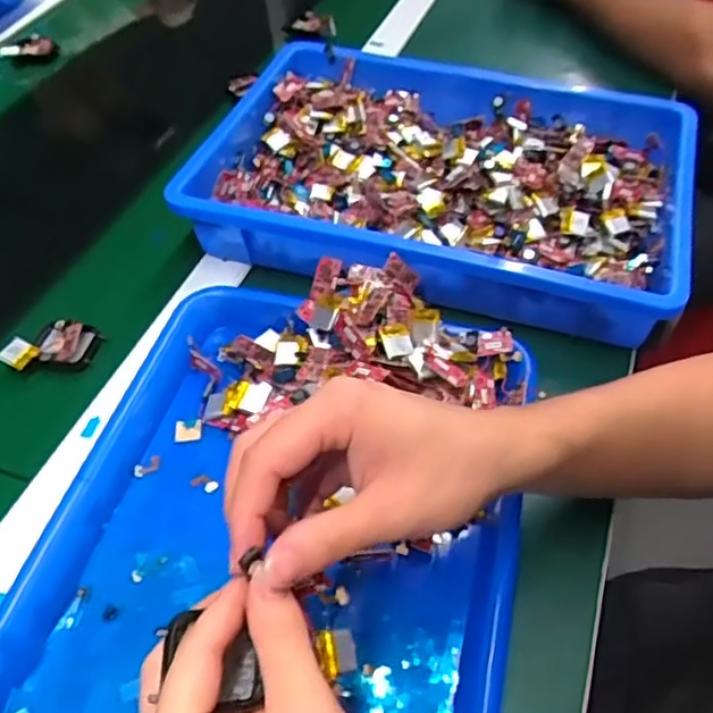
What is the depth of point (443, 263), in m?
0.52
